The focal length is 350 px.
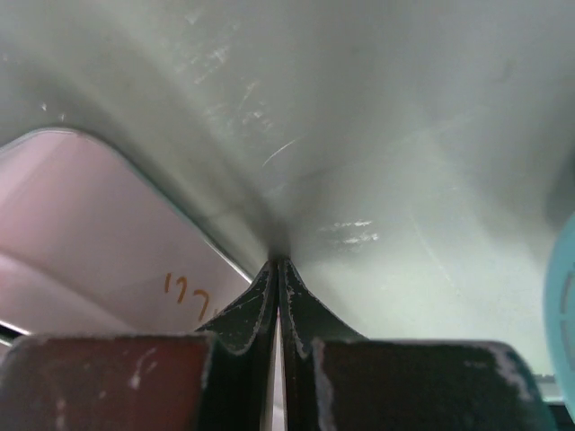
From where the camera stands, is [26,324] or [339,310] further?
[339,310]

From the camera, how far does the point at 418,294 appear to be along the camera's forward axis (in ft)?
0.48

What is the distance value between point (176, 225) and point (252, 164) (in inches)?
1.57

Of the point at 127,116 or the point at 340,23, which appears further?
the point at 127,116

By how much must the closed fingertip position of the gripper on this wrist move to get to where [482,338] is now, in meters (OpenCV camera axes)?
(0.098, 0.038, 0.019)

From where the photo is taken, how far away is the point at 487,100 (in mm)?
76

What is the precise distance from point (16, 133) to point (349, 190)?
0.360 ft

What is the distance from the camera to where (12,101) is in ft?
0.34

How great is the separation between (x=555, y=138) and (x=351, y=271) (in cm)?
8.2

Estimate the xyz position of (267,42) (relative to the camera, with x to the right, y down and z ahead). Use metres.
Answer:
(-0.004, -0.038, 0.076)

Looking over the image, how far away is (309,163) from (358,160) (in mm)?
14

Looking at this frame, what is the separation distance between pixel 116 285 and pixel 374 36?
0.309 feet

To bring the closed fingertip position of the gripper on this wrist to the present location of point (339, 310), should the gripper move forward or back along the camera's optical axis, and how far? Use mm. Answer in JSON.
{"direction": "forward", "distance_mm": 24}

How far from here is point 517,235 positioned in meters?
0.11

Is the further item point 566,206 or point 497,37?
point 566,206

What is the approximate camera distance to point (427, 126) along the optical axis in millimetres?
84

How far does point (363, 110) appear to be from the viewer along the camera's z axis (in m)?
0.09

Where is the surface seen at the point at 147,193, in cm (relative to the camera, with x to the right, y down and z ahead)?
(-4.7, -0.8, 11.8)

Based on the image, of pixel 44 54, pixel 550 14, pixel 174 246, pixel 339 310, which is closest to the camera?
pixel 550 14

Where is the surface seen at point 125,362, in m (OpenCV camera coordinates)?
(-0.015, 0.013, 0.032)

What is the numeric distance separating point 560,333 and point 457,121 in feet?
0.18

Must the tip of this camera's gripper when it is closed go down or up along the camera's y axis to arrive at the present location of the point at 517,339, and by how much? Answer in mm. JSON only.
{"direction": "down", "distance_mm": 36}

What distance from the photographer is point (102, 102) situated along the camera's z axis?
0.10 meters

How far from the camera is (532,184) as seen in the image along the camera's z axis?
0.09 meters

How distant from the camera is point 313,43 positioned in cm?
7.4

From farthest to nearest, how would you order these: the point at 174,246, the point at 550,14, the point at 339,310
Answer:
the point at 339,310 → the point at 174,246 → the point at 550,14

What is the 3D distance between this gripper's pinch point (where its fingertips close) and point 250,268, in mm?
14
